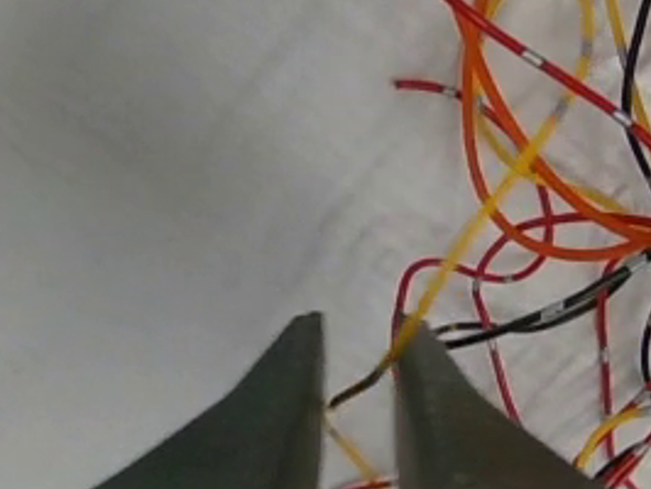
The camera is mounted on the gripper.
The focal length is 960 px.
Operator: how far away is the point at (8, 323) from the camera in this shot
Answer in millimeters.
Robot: Roughly 188 millimeters.
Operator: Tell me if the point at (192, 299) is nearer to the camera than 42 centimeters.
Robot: Yes.
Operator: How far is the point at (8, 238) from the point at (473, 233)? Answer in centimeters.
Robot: Roughly 8.6 centimeters.
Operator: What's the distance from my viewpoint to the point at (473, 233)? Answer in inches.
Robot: Roughly 6.9 inches.
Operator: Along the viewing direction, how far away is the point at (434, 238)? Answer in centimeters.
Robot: Roughly 17.7 centimeters.
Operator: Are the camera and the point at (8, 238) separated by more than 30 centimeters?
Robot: No.
